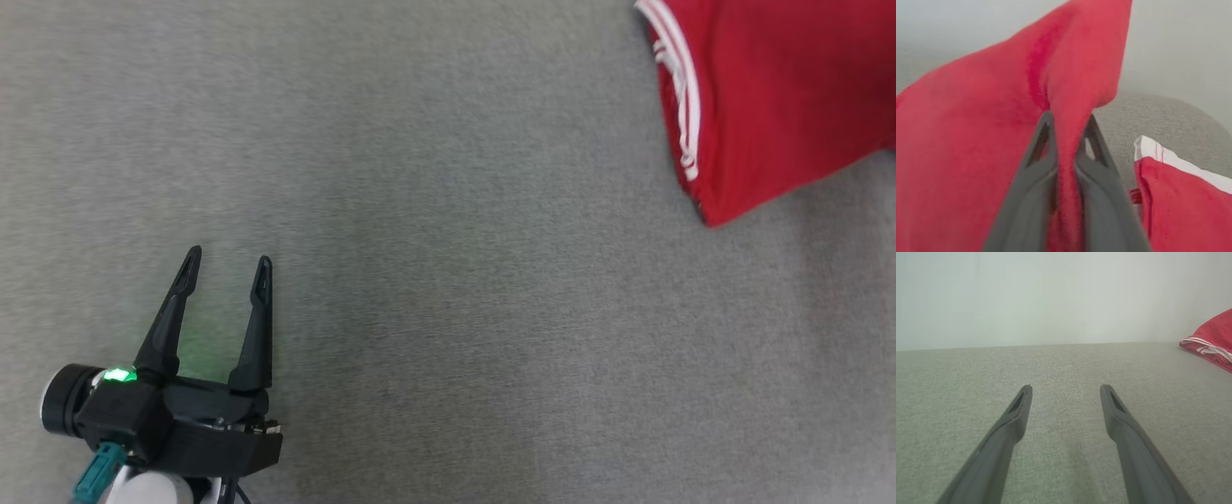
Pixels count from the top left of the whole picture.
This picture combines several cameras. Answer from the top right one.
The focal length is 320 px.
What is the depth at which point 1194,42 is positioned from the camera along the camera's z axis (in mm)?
434

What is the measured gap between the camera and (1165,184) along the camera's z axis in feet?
0.698

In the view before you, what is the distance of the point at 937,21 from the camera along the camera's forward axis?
42.3cm

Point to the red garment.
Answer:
(933, 192)

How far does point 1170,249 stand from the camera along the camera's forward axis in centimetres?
19.2

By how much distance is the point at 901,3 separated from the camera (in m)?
0.405

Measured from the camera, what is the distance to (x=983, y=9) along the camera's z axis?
40.9cm
